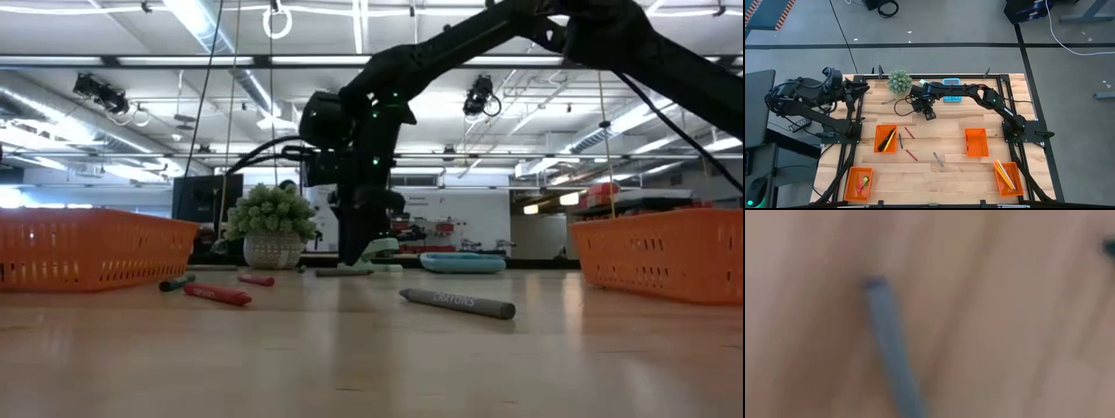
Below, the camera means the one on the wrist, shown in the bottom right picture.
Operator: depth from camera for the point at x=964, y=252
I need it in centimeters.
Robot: About 12.3 cm.
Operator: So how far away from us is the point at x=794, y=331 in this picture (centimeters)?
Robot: About 11.4 cm.
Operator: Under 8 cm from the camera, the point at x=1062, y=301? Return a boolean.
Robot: False
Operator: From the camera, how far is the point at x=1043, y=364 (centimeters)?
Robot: About 12.8 cm.
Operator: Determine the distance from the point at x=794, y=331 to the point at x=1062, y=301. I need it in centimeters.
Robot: About 8.1 cm.
